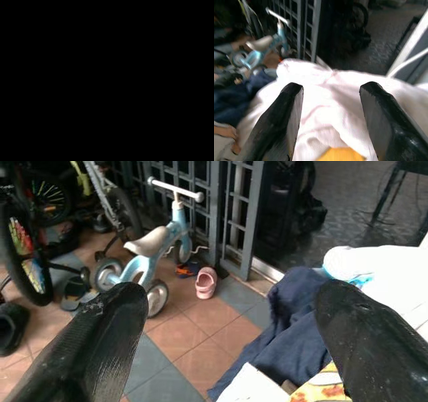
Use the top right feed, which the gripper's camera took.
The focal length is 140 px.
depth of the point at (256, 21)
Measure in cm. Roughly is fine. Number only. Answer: 118
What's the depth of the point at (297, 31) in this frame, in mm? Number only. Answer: 1191
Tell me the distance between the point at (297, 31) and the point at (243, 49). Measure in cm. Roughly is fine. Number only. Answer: 49
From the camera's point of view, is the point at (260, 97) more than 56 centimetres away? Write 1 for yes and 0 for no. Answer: 0
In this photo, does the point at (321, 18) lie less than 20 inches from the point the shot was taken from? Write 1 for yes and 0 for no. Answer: 0
